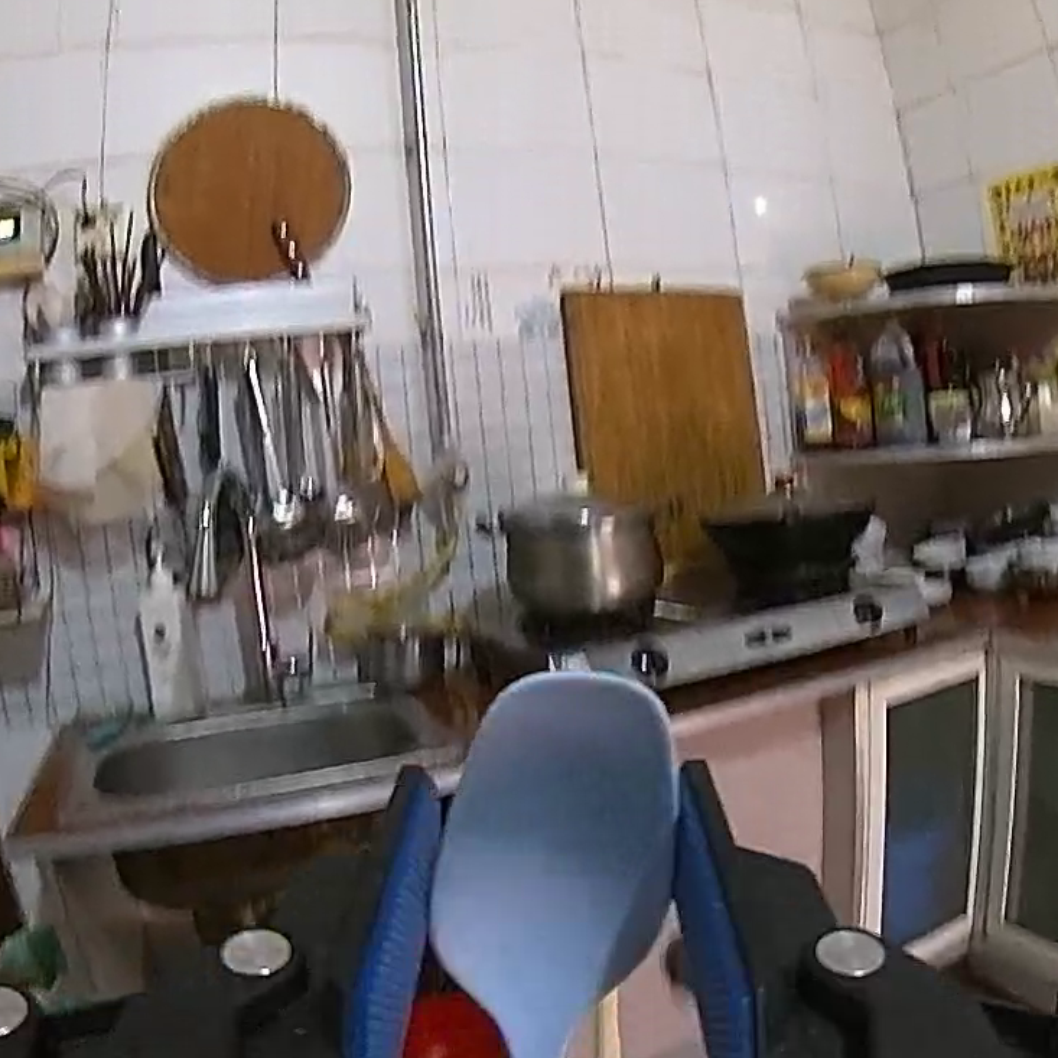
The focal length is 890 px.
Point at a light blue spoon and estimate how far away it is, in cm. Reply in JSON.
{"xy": [556, 853], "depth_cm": 10.8}
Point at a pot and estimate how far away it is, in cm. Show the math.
Position in the image: (580, 560)
Edge pixels: (507, 566), (658, 545)
Size in the image = sqrt((658 - 507)**2 + (566 - 545)**2) = 152 px
Real size ~ 23.0 cm
Depth = focal length * real size / size in the image = 890 * 23.0 / 152 = 134.7 cm
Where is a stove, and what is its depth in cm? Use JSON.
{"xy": [707, 631], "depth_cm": 126.0}
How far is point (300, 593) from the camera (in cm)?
147.2
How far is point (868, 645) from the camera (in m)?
1.378
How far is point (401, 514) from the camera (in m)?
1.533
